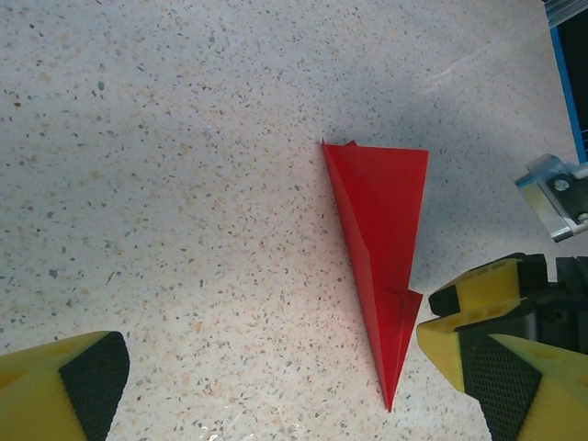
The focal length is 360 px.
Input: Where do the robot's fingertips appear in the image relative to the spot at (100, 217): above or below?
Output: below
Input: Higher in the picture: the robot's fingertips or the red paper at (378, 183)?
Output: the red paper at (378, 183)
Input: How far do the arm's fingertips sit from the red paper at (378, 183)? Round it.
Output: 21cm
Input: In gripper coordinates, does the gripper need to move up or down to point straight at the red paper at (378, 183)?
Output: down
